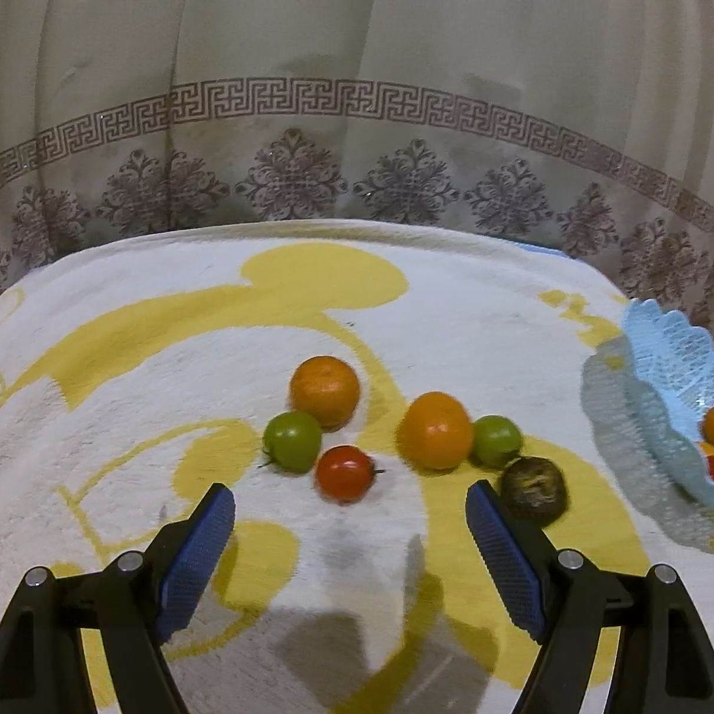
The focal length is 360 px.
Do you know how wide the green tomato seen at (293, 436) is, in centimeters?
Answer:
2.8
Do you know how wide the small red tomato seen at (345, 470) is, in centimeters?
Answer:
2.6
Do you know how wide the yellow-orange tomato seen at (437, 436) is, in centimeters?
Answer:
3.9
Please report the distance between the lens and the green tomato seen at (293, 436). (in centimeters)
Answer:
17.0
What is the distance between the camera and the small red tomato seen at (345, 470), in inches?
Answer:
6.4
